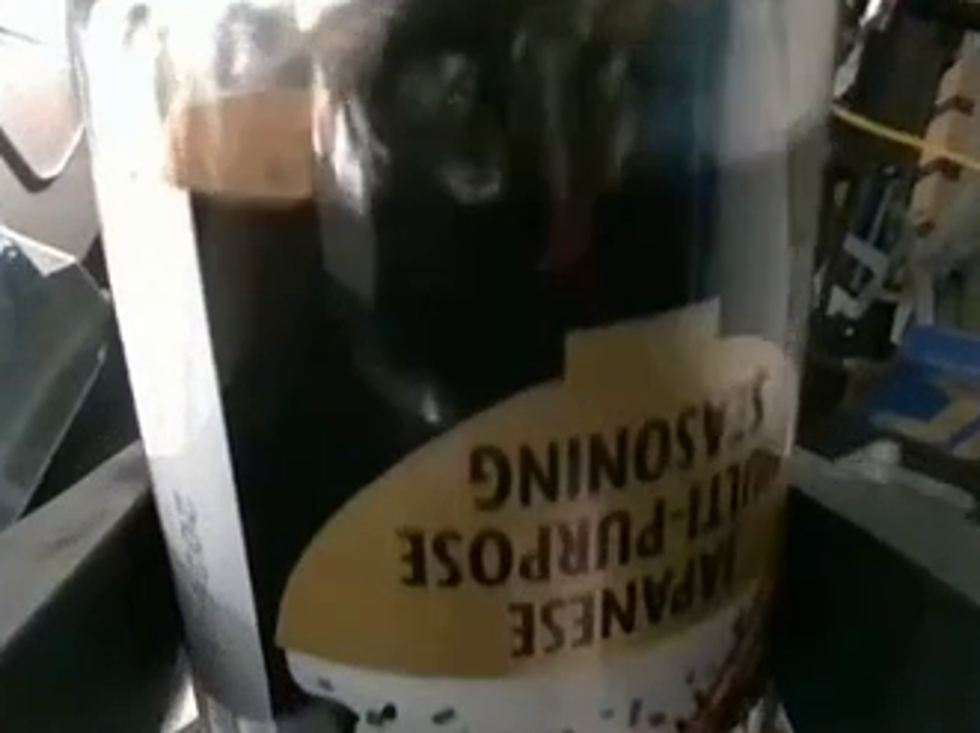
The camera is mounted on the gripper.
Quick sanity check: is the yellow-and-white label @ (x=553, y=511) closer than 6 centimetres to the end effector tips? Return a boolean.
True
